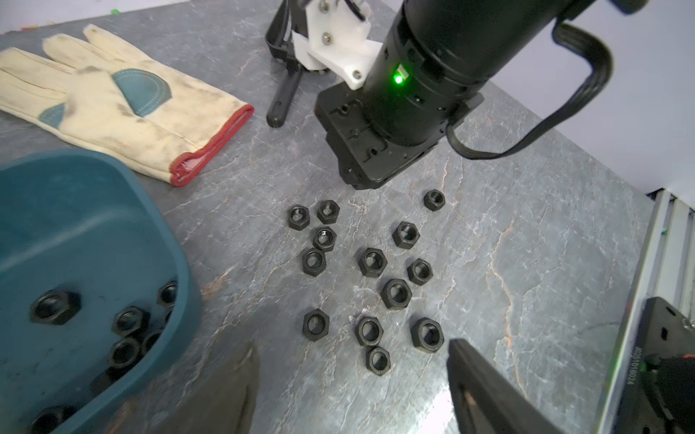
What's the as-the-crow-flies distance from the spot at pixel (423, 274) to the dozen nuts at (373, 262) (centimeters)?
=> 5.1cm
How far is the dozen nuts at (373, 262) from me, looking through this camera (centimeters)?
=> 23.9cm
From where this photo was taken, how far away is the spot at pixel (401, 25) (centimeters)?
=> 10.6cm
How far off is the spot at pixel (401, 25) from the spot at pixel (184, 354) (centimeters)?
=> 24.0cm
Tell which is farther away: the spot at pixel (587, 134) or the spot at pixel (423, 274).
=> The spot at pixel (587, 134)
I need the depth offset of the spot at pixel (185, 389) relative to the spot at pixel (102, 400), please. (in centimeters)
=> 5.8cm
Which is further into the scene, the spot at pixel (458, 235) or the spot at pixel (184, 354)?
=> The spot at pixel (458, 235)
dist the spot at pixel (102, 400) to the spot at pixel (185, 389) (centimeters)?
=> 6.7cm
